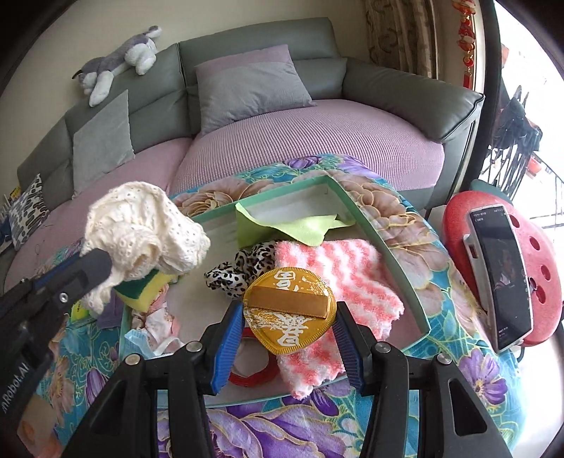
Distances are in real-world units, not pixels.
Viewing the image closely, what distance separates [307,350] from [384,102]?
829 millimetres

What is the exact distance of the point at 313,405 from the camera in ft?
0.478

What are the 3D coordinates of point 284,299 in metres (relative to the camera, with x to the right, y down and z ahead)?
(-0.001, 0.027, 0.115)

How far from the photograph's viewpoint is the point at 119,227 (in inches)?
3.72

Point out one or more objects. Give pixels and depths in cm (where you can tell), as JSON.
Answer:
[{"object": "pink striped towel", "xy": [338, 275], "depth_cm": 17.6}, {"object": "leopard-print scrunchie", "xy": [235, 271], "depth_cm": 20.0}, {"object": "phone", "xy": [500, 275]}, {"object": "lime cloth", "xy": [292, 227], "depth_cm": 18.5}, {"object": "red ring", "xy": [255, 377]}, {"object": "red stool", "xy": [543, 268]}]

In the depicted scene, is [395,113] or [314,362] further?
[395,113]

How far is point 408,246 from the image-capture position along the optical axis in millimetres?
213

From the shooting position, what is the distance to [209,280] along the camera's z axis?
187 millimetres

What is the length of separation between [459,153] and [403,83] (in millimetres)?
324

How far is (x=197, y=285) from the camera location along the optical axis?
0.235 meters

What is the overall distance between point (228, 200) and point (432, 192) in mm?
681

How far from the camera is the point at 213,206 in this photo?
0.334 meters

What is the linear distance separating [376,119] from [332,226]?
0.515m

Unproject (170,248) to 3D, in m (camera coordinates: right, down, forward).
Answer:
(-0.073, 0.000, 0.124)

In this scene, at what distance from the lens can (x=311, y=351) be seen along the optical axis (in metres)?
0.141

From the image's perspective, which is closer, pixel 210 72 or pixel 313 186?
pixel 313 186

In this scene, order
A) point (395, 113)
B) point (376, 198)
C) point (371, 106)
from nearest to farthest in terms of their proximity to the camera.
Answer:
point (376, 198) → point (395, 113) → point (371, 106)

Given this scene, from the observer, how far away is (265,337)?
0.107 meters
